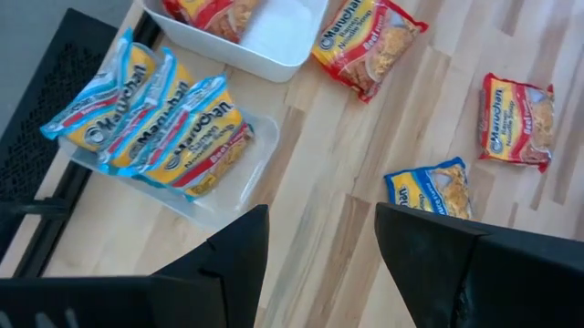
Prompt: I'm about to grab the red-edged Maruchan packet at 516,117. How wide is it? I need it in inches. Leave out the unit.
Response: 4.4

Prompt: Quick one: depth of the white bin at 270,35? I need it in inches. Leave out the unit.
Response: 16.2

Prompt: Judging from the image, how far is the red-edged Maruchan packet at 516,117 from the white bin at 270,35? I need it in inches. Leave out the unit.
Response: 15.0

